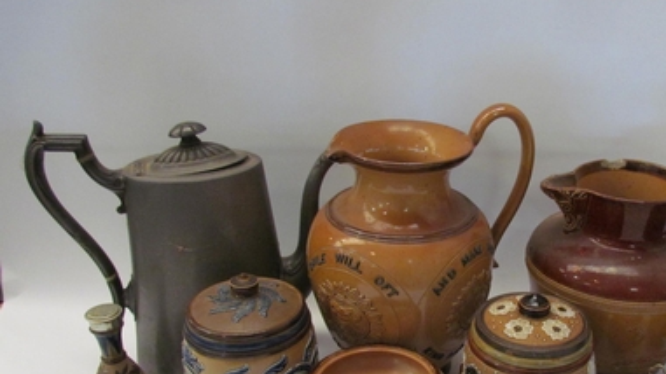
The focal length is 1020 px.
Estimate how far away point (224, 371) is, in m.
0.750
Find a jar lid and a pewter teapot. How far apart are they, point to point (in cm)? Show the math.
Jar lid: at (245, 315), depth: about 75.7 cm
Pewter teapot: at (172, 228), depth: about 81.0 cm
Gap across the image: about 9.7 cm
Depth gap = 81.0 - 75.7 = 5.3 cm
Total distance = sqrt(gap across the image^2 + depth gap^2) = sqrt(9.7^2 + 5.3^2) = 11.1 cm
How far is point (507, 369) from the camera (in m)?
0.733
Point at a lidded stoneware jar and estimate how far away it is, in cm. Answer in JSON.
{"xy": [249, 362], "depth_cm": 75.0}
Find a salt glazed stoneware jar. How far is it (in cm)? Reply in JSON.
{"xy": [404, 233], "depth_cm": 79.6}
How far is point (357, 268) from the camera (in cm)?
79.7
